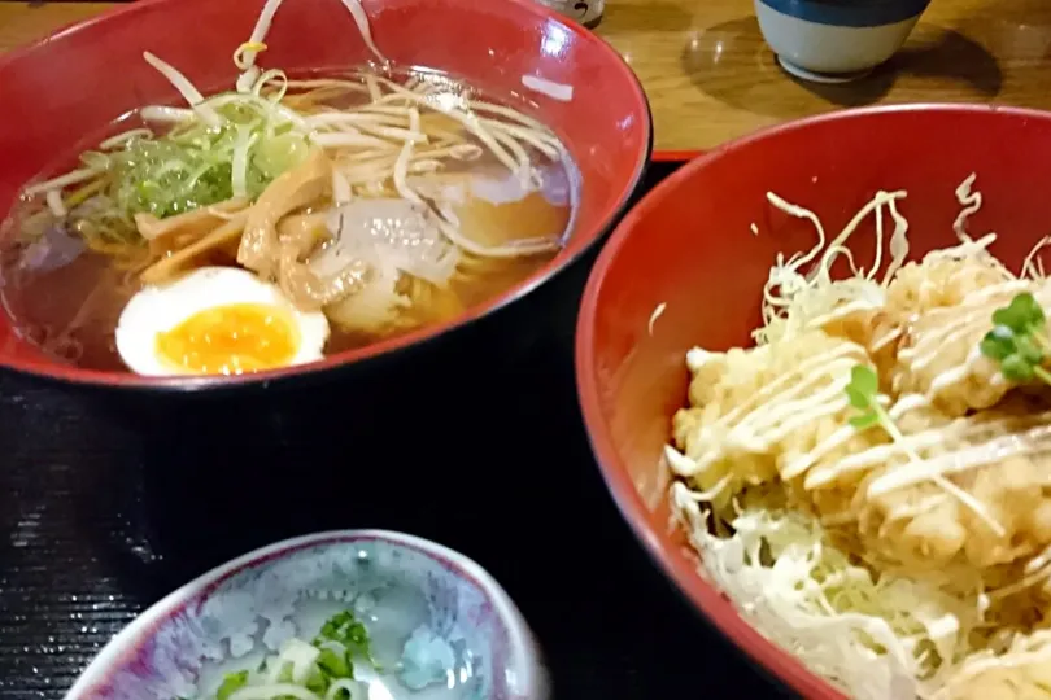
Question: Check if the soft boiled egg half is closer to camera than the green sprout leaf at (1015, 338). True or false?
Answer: False

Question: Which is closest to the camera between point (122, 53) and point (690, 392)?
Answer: Point (690, 392)

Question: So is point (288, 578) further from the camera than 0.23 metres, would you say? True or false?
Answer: True

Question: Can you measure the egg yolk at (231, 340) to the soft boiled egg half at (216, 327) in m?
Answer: 0.006 metres

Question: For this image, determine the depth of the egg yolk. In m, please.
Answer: 0.413 metres

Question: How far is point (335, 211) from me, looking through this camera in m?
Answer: 0.450 metres

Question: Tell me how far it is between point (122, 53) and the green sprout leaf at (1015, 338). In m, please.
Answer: 0.297 metres

